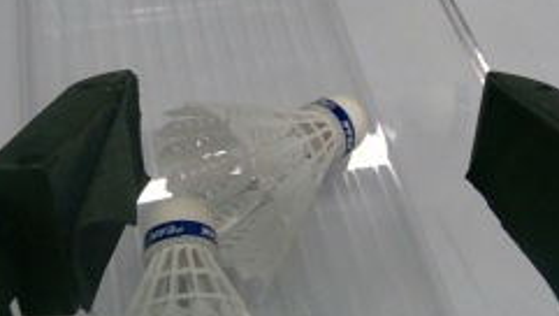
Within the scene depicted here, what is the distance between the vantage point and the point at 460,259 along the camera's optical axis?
21.0 centimetres

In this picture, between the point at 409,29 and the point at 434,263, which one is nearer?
the point at 434,263

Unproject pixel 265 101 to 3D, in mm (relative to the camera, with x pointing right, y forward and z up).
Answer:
(-6, 231, 26)

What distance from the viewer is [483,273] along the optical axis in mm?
208

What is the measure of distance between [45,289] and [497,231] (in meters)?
0.19

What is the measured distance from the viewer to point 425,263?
0.21 m

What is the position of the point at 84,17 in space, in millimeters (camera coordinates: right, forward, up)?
(-93, 239, 67)

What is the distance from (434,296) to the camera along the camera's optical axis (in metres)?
0.20

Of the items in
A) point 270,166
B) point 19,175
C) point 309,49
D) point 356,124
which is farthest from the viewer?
point 309,49

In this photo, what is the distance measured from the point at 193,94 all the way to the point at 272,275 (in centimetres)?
9.1

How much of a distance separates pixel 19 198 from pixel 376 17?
0.22 metres

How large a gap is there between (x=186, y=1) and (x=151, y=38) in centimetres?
2.9

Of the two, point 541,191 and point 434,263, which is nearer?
point 541,191

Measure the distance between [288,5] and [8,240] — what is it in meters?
0.21

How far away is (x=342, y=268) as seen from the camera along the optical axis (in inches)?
7.94

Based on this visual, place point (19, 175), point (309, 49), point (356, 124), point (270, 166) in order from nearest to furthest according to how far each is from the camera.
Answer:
point (19, 175)
point (270, 166)
point (356, 124)
point (309, 49)

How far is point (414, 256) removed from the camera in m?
0.21

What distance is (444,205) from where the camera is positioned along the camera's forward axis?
0.718ft

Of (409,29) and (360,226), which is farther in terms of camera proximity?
(409,29)

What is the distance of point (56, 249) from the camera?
0.248ft

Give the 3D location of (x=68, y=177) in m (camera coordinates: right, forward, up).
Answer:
(-0.032, 0.076, -0.003)

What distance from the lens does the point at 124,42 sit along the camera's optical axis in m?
0.23

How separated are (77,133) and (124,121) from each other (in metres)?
0.02
